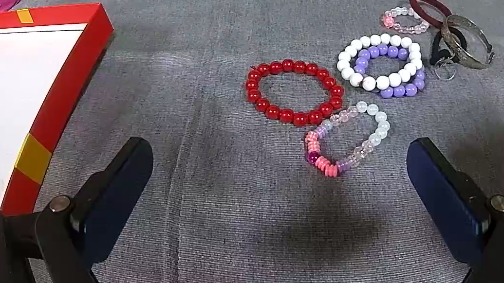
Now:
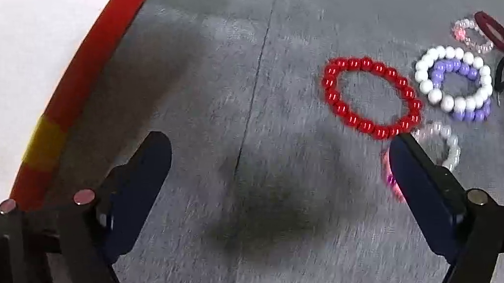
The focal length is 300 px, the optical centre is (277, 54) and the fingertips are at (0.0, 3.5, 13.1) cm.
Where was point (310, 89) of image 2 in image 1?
[239, 95]
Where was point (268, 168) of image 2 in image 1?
[199, 161]
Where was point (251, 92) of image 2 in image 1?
[188, 105]
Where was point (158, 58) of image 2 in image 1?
[115, 91]
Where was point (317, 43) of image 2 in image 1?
[245, 57]
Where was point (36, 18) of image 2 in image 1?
[22, 75]
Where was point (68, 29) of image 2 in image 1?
[46, 79]
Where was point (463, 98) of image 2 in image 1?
[386, 76]
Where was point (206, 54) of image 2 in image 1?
[153, 82]
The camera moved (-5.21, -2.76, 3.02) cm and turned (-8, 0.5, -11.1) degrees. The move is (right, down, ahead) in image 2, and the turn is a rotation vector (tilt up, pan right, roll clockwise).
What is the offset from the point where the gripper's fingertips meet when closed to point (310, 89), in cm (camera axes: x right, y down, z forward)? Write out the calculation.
Match in image 1: (239, 95)
Lens distortion: small
Corrected for the turn = (239, 95) rotated by (8, -0.5, 11.1) degrees = (234, 45)
Parallax in x = 234 - 310 = -76 px
Pixels from centre = 234 - 277 = -43 px
Depth = (focal length * move right - pixels from centre * move ahead) / parallax = (300 * (-5.21) - (-43) * 3.02) / (-76) = (-1563 - (-129.86)) / (-76) = -1433.14 / (-76) = 18.9 cm
Right of the camera = (x - centre x) * depth / focal length = (310 - 277) * 18.9 / 300 = 2.1 cm
Down from the camera = (y - centre y) * depth / focal length = (89 - 54) * 18.9 / 300 = 2.2 cm
Offset = (right, down, depth) - fingertips = (2.1, 2.2, 18.9) - (0.0, 3.5, 13.1) = (2.1, -1.3, 5.8) cm
Would closing now pinch that exact spot? no
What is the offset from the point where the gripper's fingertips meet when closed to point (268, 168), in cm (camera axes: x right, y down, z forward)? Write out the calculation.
Match in image 1: (199, 161)
Lens distortion: small
Corrected for the turn = (199, 161) rotated by (8, -0.5, 11.1) degrees = (184, 100)
Parallax in x = 184 - 268 = -84 px
Pixels from centre = 184 - 277 = -93 px
Depth = (focal length * move right - pixels from centre * move ahead) / parallax = (300 * (-5.21) - (-93) * 3.02) / (-84) = (-1563 - (-280.86)) / (-84) = -1282.14 / (-84) = 15.3 cm
Right of the camera ~ -0.5 cm
Down from the camera ~ 6.1 cm
Offset = (right, down, depth) - fingertips = (-0.5, 6.1, 15.3) - (0.0, 3.5, 13.1) = (-0.5, 2.6, 2.2) cm
Would closing now pinch that exact spot? no
